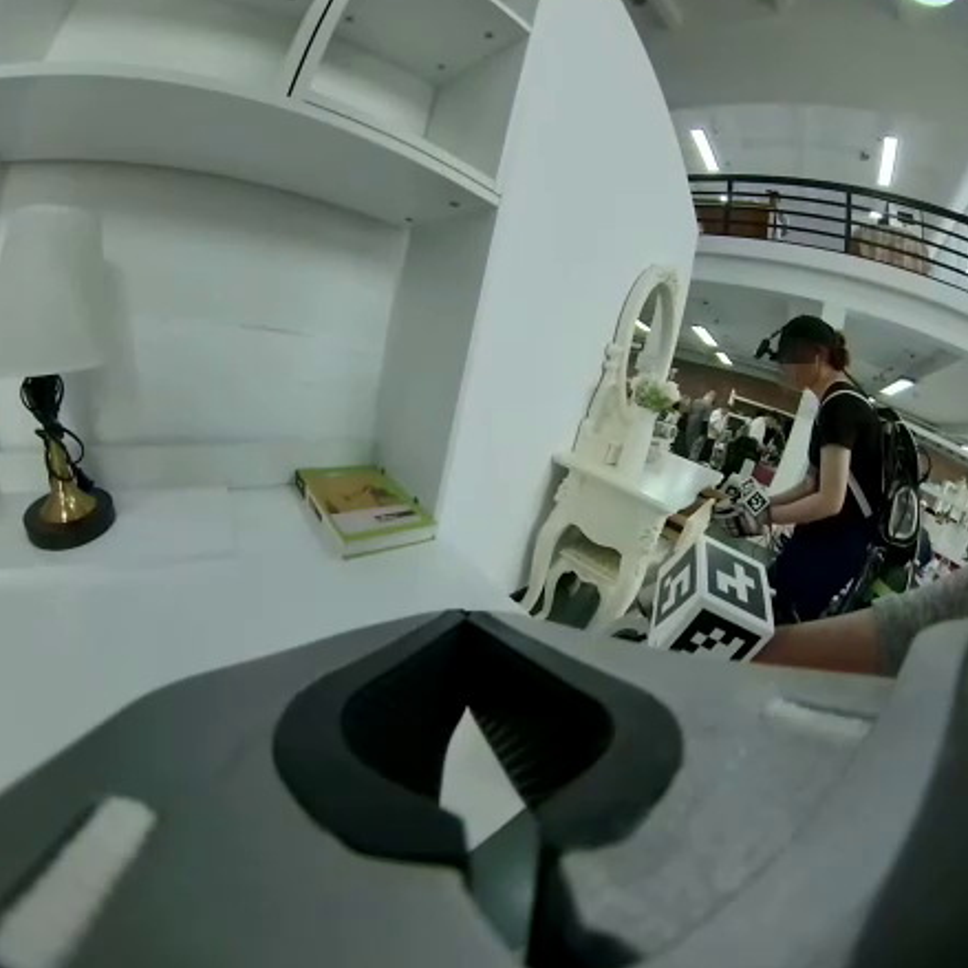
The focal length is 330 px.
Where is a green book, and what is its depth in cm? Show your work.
Pixel: (360, 508)
Opposite edges: (312, 512), (426, 512)
Size in the image = 426 - 312 = 114 px
True size ≈ 18.1 cm
Depth = focal length · true size / size in the image = 330 · 18.1 / 114 = 52.4 cm
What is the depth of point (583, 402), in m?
1.19
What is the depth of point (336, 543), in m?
0.43
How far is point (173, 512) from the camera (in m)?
0.39
